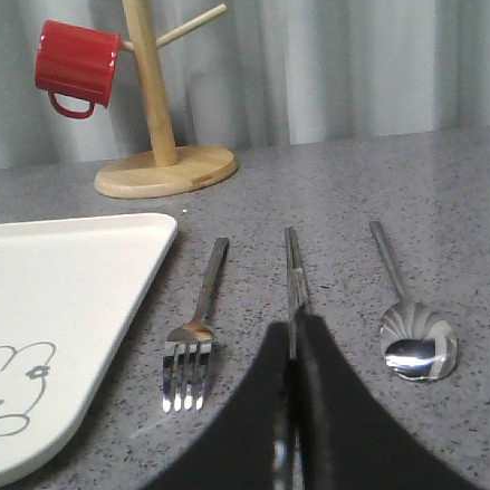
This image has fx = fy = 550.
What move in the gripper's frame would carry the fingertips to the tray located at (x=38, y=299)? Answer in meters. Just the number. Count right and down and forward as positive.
-0.165, 0.110, 0.216
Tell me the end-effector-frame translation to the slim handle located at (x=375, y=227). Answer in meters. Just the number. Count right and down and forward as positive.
0.062, 0.086, 0.284
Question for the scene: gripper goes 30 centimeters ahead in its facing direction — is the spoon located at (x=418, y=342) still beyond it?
no
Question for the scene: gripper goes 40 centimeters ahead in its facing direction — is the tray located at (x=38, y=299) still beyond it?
no
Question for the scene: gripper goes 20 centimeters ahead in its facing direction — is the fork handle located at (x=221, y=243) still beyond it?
yes
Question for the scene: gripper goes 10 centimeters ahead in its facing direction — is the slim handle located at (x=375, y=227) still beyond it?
yes
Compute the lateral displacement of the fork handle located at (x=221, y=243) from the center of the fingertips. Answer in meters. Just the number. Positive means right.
-0.054
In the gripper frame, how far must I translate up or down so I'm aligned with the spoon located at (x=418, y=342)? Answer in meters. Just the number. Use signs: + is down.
0.082
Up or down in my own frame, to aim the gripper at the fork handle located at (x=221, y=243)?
down
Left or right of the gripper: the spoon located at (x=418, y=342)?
right
